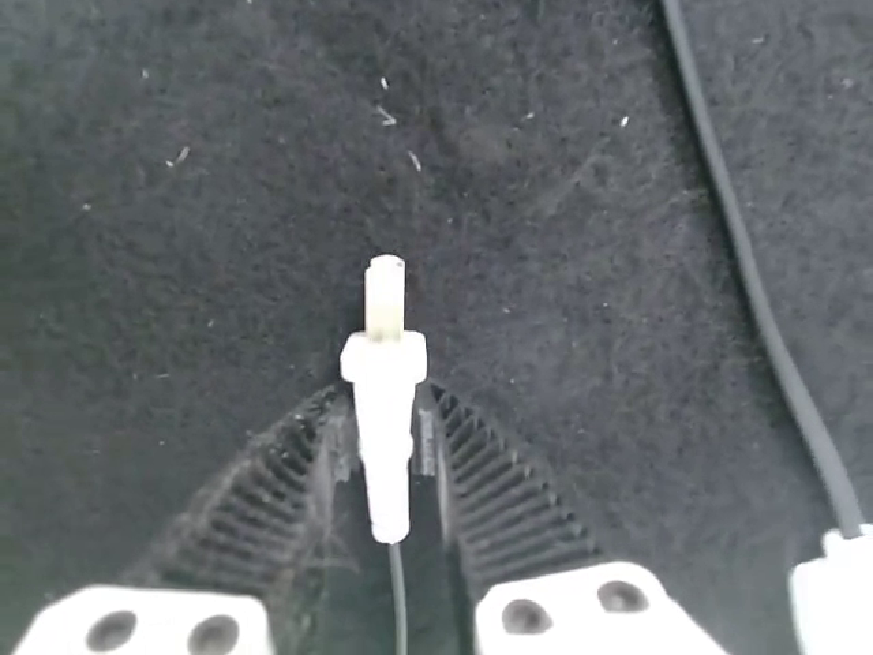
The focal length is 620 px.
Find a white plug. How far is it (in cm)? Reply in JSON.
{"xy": [383, 360], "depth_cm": 11.1}
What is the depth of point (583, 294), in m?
0.124
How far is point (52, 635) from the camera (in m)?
0.069
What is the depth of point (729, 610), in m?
0.144
